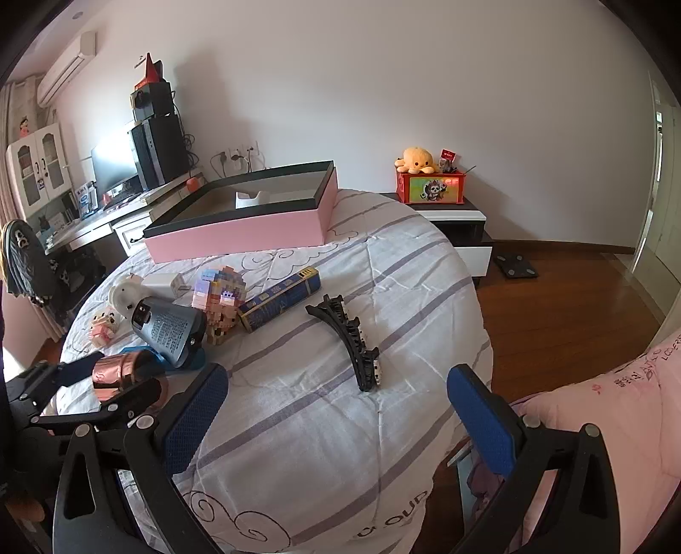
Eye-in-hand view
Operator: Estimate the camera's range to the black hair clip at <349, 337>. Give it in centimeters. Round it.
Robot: 18 centimeters
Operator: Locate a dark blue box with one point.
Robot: <279, 305>
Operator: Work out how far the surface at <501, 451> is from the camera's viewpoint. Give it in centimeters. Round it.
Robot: 6 centimeters
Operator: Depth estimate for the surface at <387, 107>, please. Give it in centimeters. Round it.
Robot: 107 centimeters
